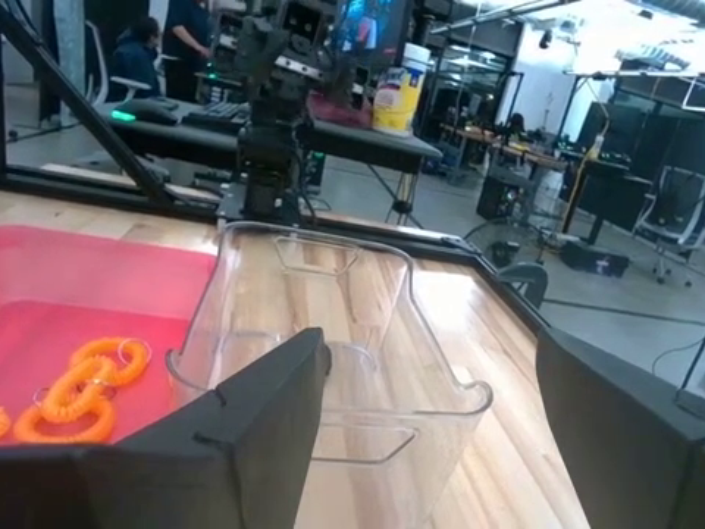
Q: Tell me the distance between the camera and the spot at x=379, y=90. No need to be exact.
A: 1126 mm.
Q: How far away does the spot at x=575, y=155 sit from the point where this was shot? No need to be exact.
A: 4279 mm.
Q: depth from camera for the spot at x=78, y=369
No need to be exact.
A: 342 mm.
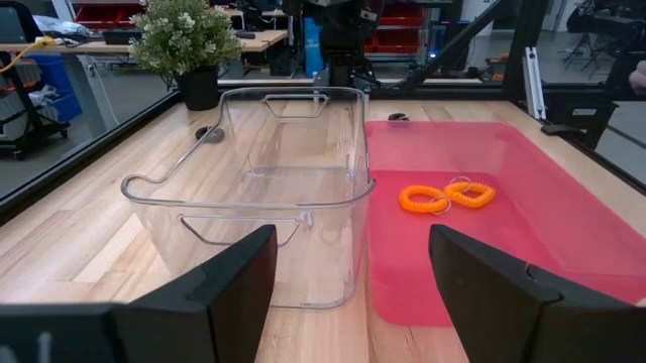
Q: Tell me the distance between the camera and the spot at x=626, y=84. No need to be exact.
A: 682 mm.
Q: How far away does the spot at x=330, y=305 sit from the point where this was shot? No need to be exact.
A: 265 mm.
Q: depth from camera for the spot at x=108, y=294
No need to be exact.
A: 275 mm.
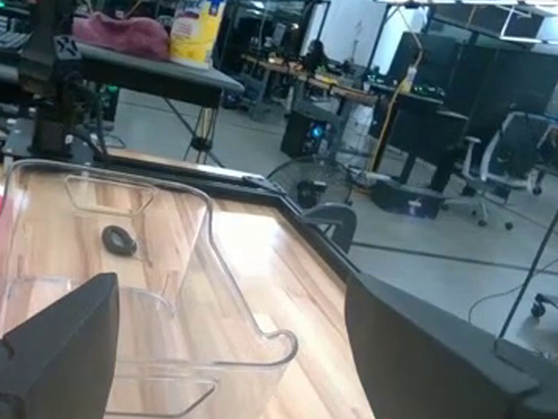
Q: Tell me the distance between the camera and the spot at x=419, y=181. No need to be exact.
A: 4862 mm.
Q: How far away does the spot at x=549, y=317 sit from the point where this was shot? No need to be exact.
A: 3125 mm.
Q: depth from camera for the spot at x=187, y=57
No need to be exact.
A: 1132 mm.
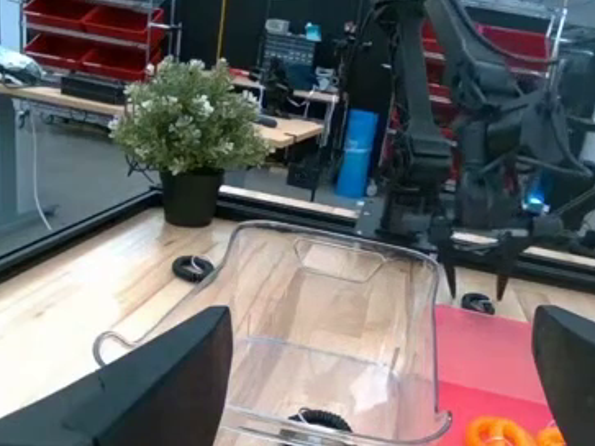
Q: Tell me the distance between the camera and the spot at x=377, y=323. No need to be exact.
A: 556 mm.
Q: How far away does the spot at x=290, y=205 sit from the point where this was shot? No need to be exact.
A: 872 mm.
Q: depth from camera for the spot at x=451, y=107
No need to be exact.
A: 631 mm.
